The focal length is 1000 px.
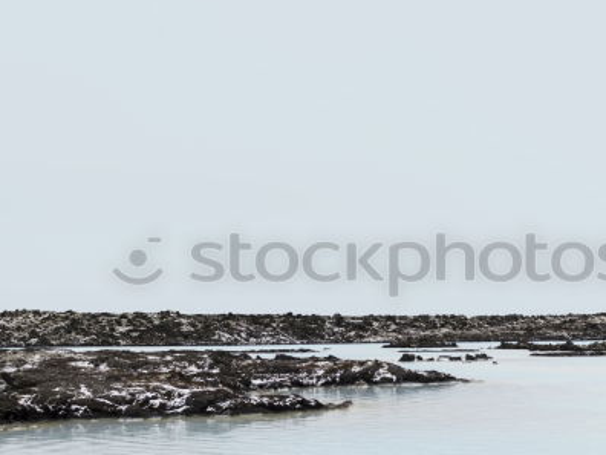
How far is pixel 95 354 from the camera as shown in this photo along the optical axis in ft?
179

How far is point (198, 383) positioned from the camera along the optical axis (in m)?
43.5

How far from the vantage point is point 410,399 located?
44475 mm

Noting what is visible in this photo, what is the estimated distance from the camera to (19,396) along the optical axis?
130 ft

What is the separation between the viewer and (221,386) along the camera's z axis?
43274 mm

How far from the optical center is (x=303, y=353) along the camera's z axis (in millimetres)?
76864

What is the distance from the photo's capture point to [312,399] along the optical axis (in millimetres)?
42977
